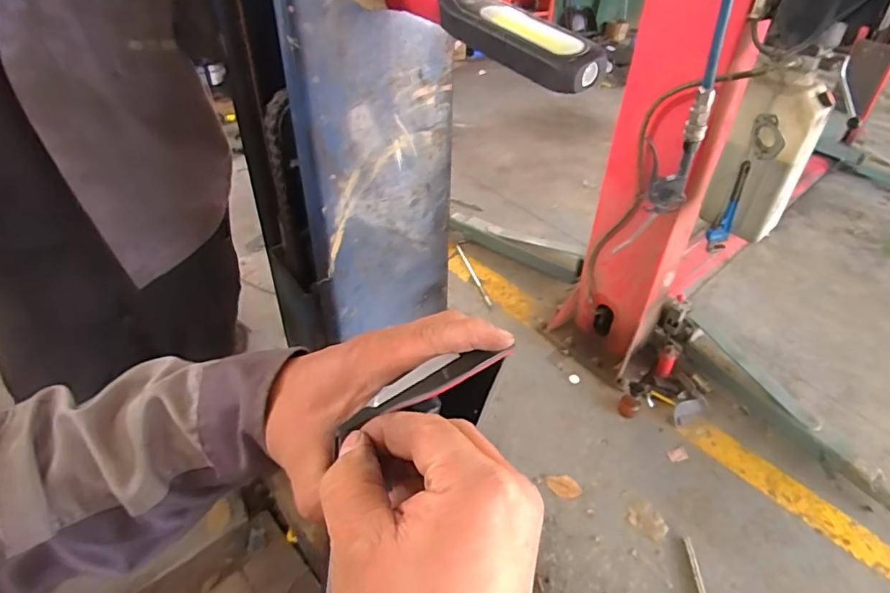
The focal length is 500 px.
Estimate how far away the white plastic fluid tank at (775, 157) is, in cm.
131.3
